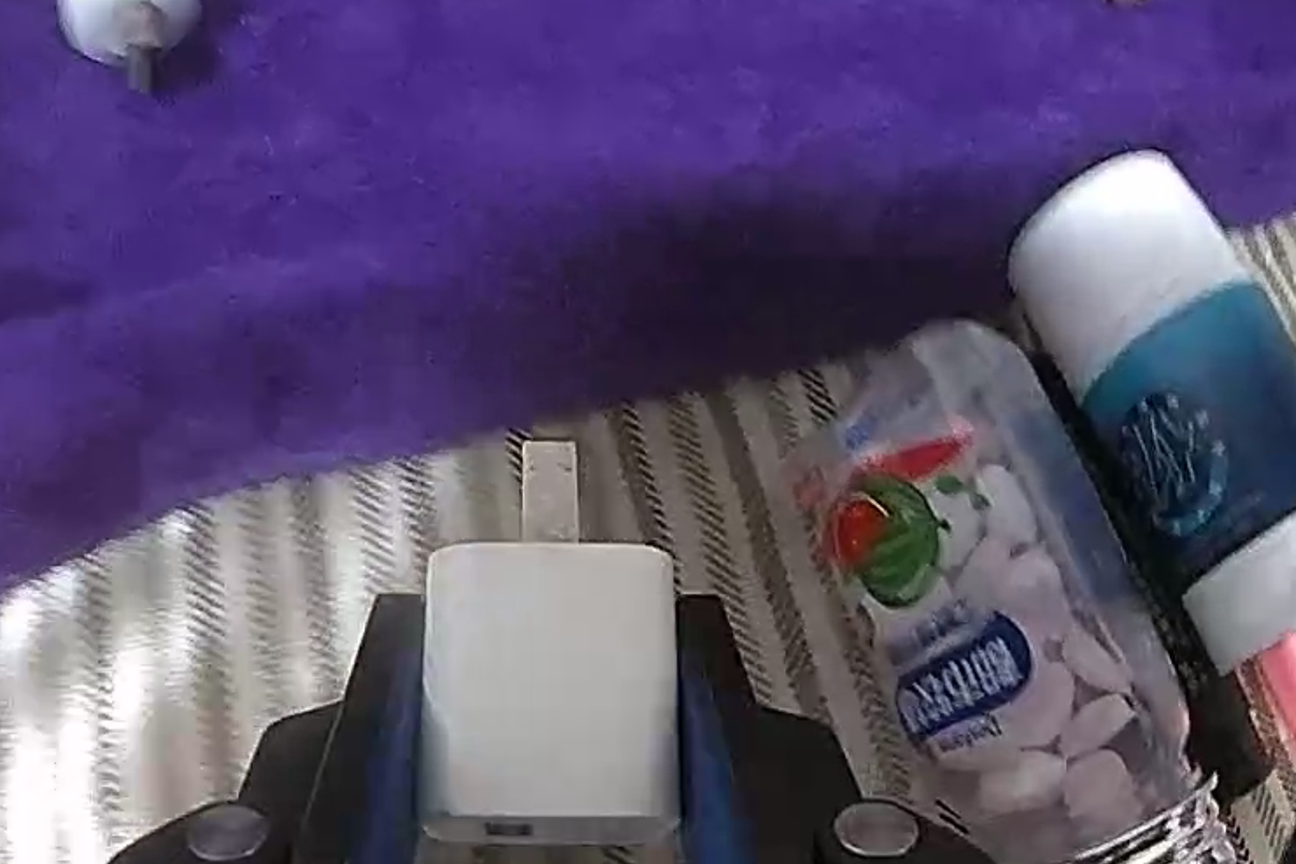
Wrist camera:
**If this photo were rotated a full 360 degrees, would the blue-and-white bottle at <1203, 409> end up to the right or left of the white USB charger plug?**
right

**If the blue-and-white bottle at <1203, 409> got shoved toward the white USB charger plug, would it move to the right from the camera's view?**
no

